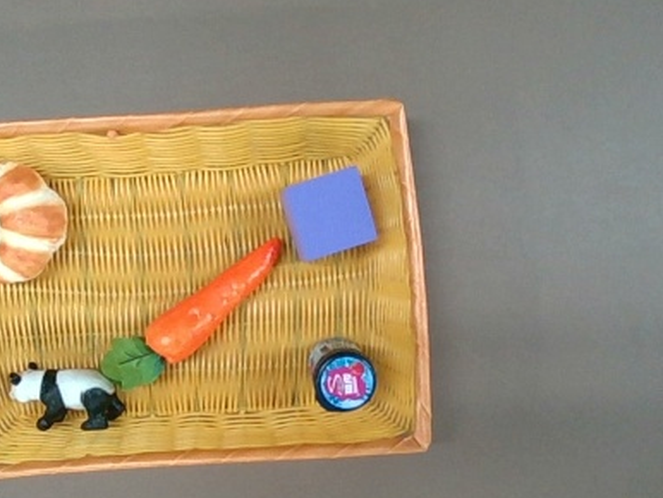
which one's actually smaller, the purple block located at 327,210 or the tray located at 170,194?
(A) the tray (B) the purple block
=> (B) the purple block
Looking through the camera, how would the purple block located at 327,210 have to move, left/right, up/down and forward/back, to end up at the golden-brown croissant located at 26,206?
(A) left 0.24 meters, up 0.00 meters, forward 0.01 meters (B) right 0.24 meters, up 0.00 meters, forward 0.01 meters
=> (A) left 0.24 meters, up 0.00 meters, forward 0.01 meters
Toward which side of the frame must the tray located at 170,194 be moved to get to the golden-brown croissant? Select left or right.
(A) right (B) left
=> (B) left
